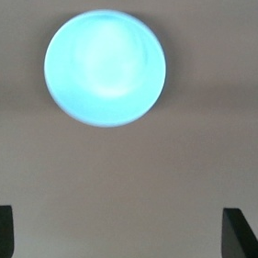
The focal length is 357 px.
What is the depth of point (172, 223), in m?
0.48
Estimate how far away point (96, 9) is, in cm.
37.4
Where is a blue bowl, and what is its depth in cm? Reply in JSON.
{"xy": [106, 68], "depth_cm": 39.5}
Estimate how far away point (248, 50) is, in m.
0.39
